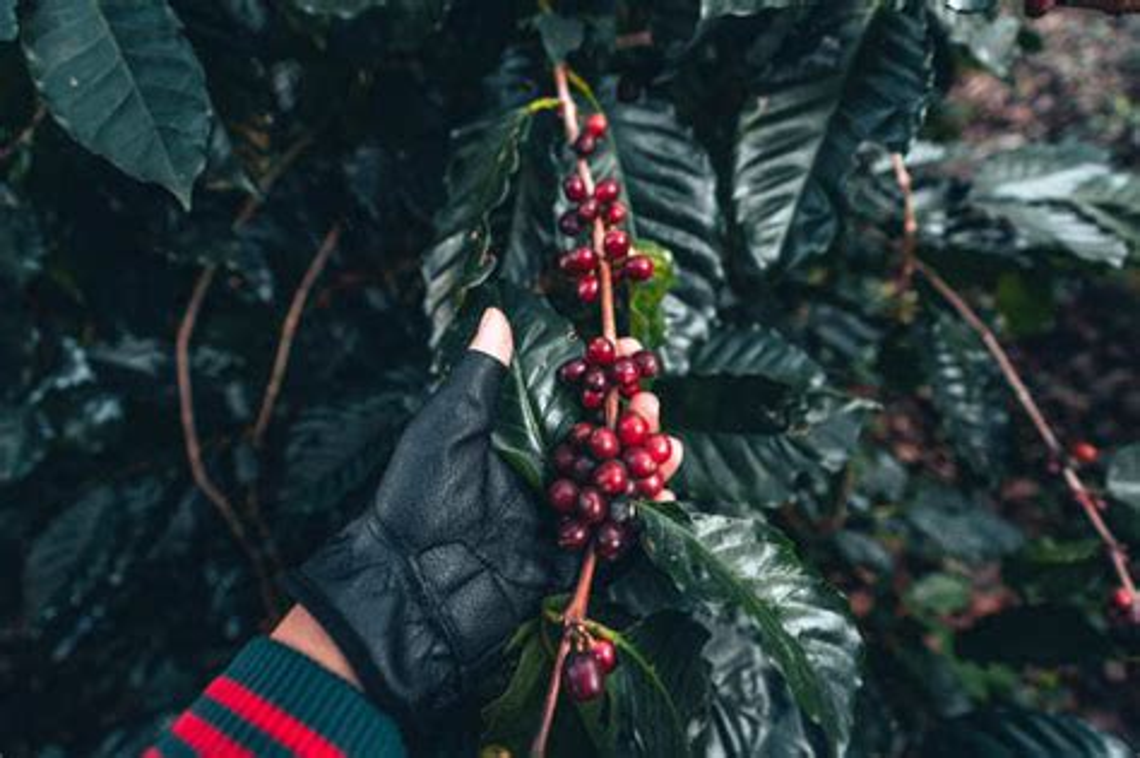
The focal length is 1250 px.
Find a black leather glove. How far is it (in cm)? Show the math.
Location: (436, 559)
Edge pixels: (393, 713), (494, 362)
Span in pixels = √((494 − 393)² + (713 − 362)²) = 365 px
Physical span ≈ 15.6 cm
Distance from the camera = focal length × physical span / span in pixels = 1250 × 15.6 / 365 = 53.4 cm
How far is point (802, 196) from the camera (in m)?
0.57
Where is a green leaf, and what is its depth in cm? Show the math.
Location: (672, 210)
Edge pixels: (643, 99), (705, 335)
Span in pixels = √((705 − 643)² + (335 − 99)²) = 244 px
Physical span ≈ 11.6 cm
Distance from the camera = focal length × physical span / span in pixels = 1250 × 11.6 / 244 = 59.4 cm
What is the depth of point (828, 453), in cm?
60.1
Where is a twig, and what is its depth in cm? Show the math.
Location: (198, 446)
Edge pixels: (198, 275), (270, 614)
Span in pixels = √((270 − 198)² + (614 − 275)²) = 347 px
Physical span ≈ 18.7 cm
Distance from the camera = focal length × physical span / span in pixels = 1250 × 18.7 / 347 = 67.4 cm
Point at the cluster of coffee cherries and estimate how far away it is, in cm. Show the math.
Location: (585, 222)
Edge pixels: (588, 119), (597, 297)
Span in pixels = √((597 − 588)² + (297 − 119)²) = 178 px
Physical span ≈ 7.8 cm
Distance from the camera = focal length × physical span / span in pixels = 1250 × 7.8 / 178 = 54.8 cm
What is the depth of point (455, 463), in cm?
52.8
